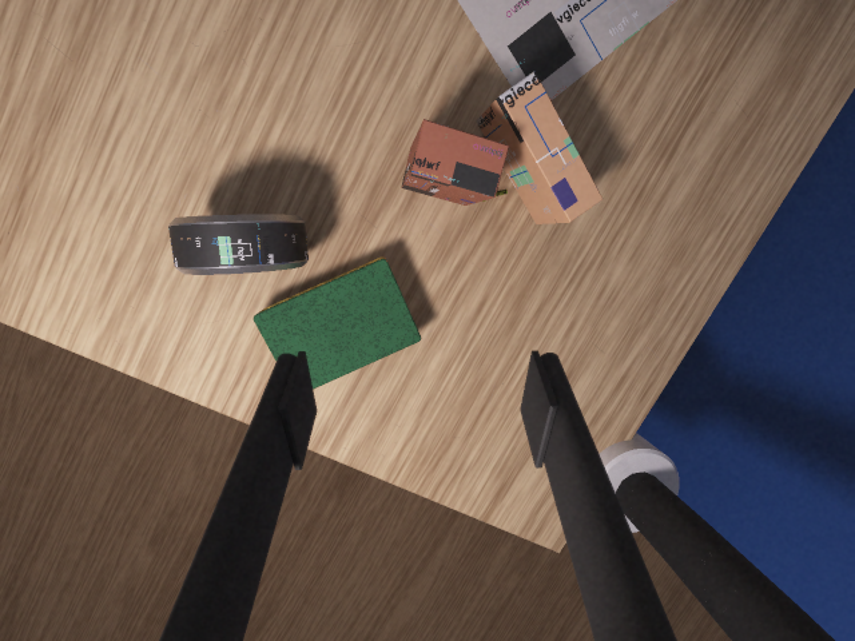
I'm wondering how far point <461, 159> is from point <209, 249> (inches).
6.3
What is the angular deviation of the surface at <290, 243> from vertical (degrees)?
32
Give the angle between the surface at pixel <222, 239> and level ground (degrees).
1
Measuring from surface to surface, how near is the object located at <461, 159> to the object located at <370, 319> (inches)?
2.2
